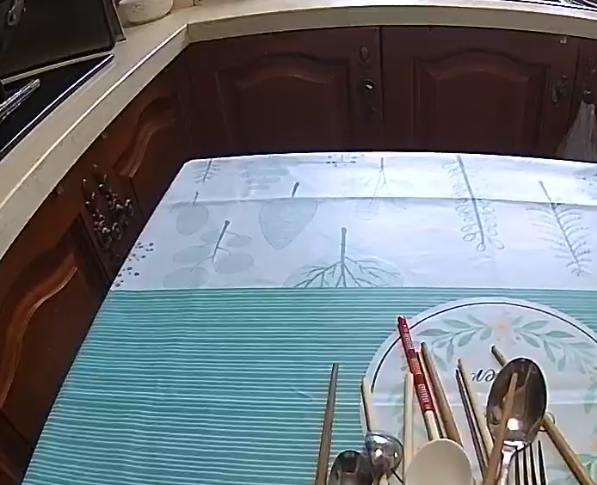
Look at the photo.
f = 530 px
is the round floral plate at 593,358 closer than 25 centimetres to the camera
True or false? false
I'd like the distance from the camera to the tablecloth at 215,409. around 36.0 centimetres
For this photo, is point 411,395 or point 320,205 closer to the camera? point 411,395
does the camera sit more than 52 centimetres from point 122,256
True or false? true
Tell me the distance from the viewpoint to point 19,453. around 47.1 centimetres
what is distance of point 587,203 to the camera around 51.1 centimetres
